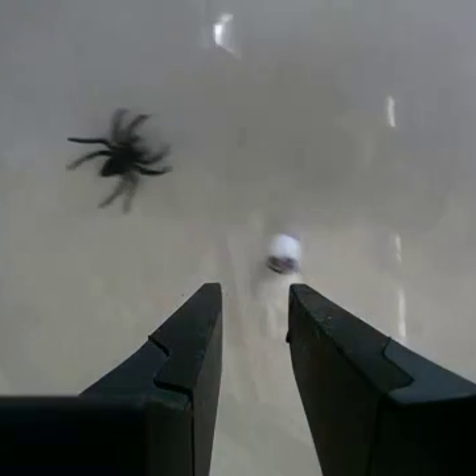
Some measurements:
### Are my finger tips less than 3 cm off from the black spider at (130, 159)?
nope

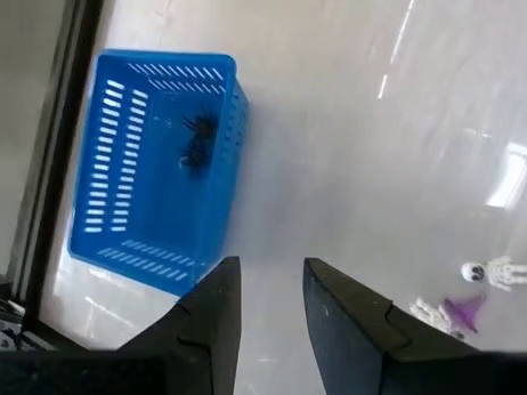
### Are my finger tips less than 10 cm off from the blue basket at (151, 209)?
nope

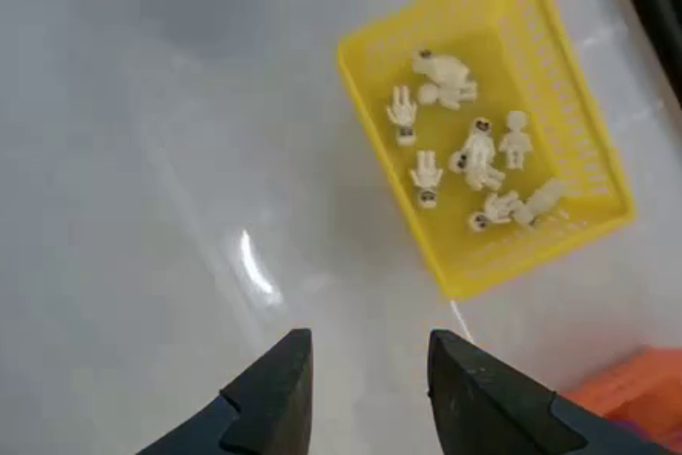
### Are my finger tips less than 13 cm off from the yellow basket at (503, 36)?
nope

